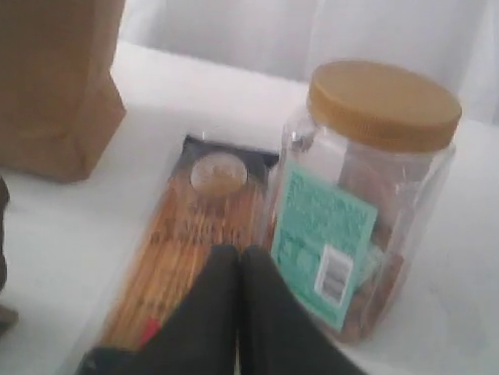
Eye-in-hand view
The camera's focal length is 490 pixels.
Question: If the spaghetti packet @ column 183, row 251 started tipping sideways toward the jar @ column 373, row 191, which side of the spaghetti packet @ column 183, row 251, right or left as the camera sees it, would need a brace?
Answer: right

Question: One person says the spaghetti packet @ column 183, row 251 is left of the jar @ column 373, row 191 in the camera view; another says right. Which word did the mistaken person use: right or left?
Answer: right

